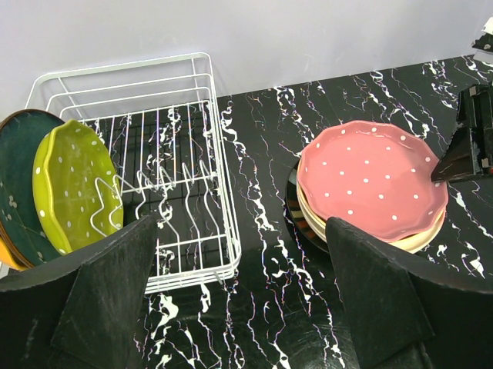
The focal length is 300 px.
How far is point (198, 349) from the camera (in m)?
0.382
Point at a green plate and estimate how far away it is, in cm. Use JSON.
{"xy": [73, 185], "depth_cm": 37.3}
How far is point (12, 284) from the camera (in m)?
0.065
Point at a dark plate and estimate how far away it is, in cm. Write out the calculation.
Location: (17, 185)
Edge pixels: (28, 262), (31, 109)
Size in the image = sqrt((31 - 28)^2 + (262 - 109)^2) = 153 px
Real size ≈ 17.9 cm
Depth = focal length * real size / size in the image = 300 * 17.9 / 153 = 35.1 cm
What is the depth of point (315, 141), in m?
0.448
